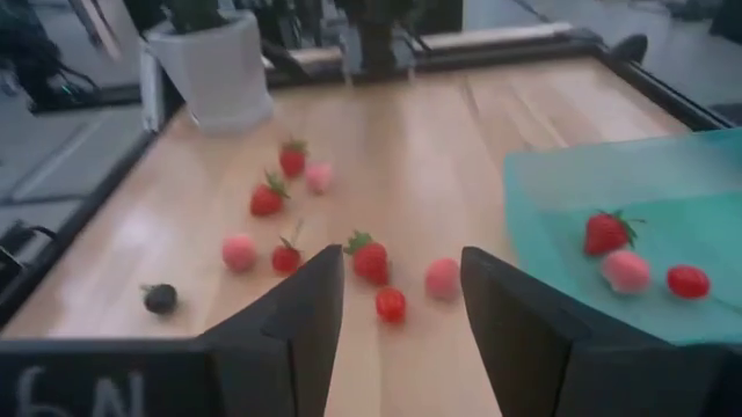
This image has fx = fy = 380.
Q1. How far away along the pointing direction is the smooth pale pink fruit at (624, 268) from the gripper fingertips? Use meters.
A1. 0.152 meters.

Q2. Given the gripper's current pointing direction, how far ahead of the fingertips is the red strawberry at (366, 250)? Use meters.
A2. 0.188 meters.

Q3. Looking down the gripper's axis, how far ahead of the tips is the round red cherry at (689, 283)? Use meters.
A3. 0.141 meters.

Q4. Work out how far left or right the smooth pale pink fruit at (624, 268) is from the claw. Use meters.
A4. Right by 0.181 meters.

Q5. How far left or right of the fingertips is the red strawberry at (366, 250)? Use meters.
A5. Left by 0.014 meters.

Q6. how far left right up down to get on the round red cherry at (689, 283)
Use meters.
A6. Right by 0.224 meters, down by 0.092 meters.

